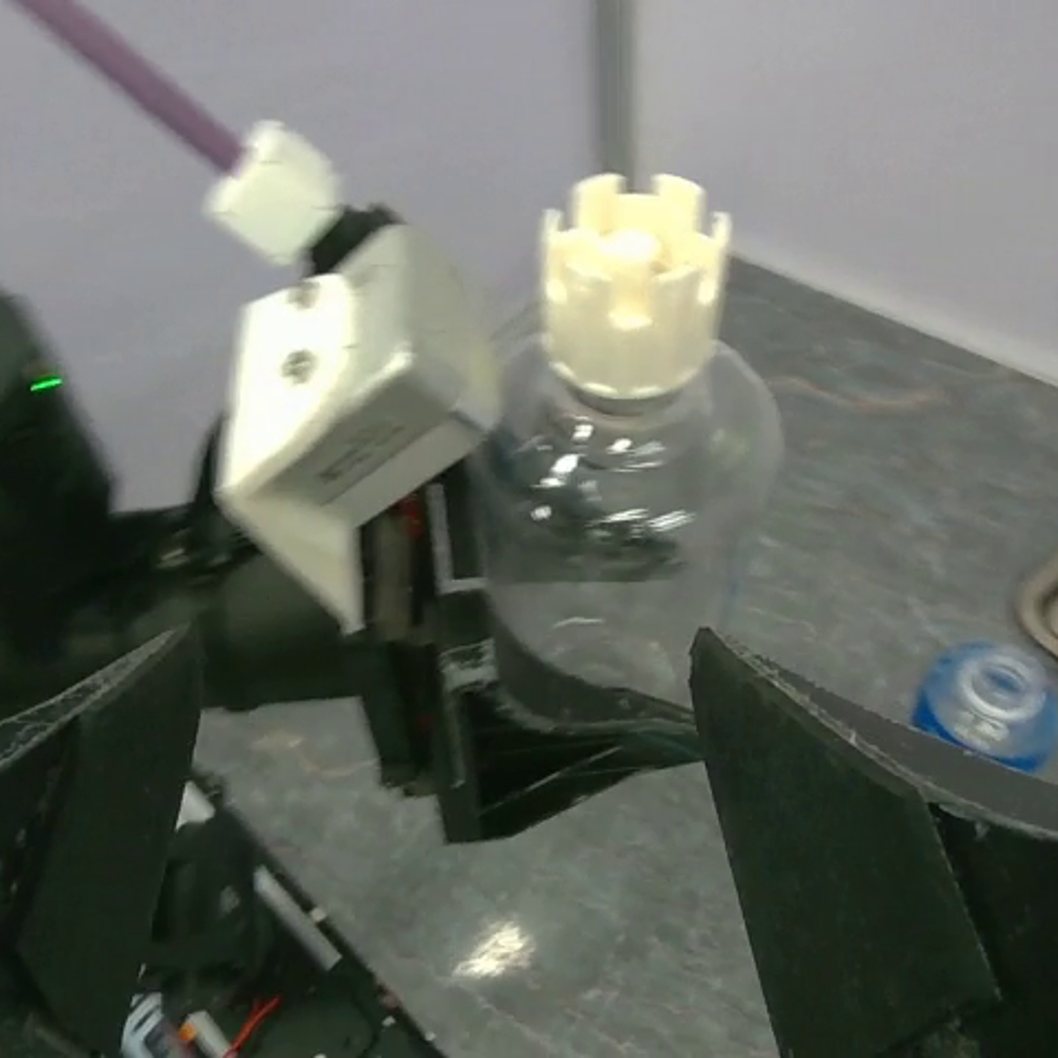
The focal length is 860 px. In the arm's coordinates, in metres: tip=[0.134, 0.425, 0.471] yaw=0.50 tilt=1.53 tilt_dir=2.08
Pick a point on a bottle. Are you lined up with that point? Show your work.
Bottle: pixel (624, 472)
Going straight down, the gripper lands at: (593, 1037)
Error right in the image ≈ 0.035 m
Error up in the image ≈ 0.038 m
Image right, in the arm's axes = (cos(yaw), sin(yaw)) = (cos(0.50), sin(0.50)) = (0.878, 0.479)
Image up, in the arm's axes = (-sin(yaw), cos(yaw)) = (-0.479, 0.878)
Move = error right × image right + error up × image up = 0.035 × (0.878, 0.479) + 0.038 × (-0.479, 0.878) = (0.013, 0.050) m
New position = tip + move = (0.134, 0.425) + (0.013, 0.050) = (0.147, 0.475) m
Distance to move = √(0.013² + 0.050²) = 0.052 m
Lined up (within 0.02 m)? 0.052 ≥ 0.02, so no
